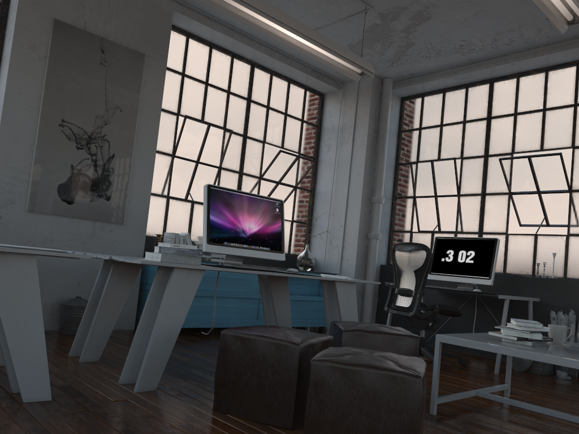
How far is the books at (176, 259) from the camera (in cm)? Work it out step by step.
Edges: (145, 255), (201, 261)
Actual size ~ 34.1 cm
Size in pixels = sqrt((201 - 145)**2 + (261 - 255)**2) = 56 px
Focal length ~ 500 px
Depth = focal length * actual size / size in pixels = 500 * 34.1 / 56 = 304.5 cm
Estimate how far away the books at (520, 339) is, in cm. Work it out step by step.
Edges: (488, 334), (551, 341)
Actual size ~ 36.1 cm
Size in pixels = sqrt((551 - 488)**2 + (341 - 334)**2) = 63 px
Depth = focal length * actual size / size in pixels = 500 * 36.1 / 63 = 286.5 cm
